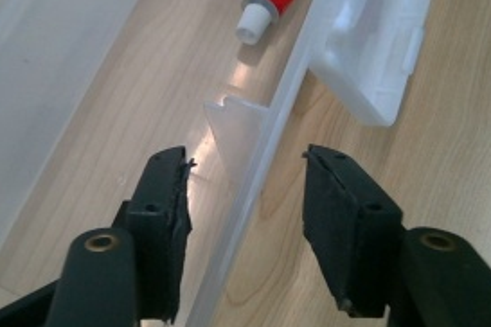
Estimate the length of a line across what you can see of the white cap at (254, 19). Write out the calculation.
Physical size ≈ 2.0 cm
Edges: (241, 41), (263, 5)
Size in the image = √((263 - 241)² + (41 - 5)²) = 42 px
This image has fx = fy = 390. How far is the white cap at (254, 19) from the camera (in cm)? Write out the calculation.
Depth = focal length × physical size / size in the image = 390 × 2.0 / 42 = 18.6 cm
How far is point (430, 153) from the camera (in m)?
0.187
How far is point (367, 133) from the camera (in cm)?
19.4
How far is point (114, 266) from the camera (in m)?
0.065
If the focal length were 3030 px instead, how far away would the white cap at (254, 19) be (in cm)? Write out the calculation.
Depth = focal length × physical size / size in the image = 3030 × 2.0 / 42 = 144.3 cm
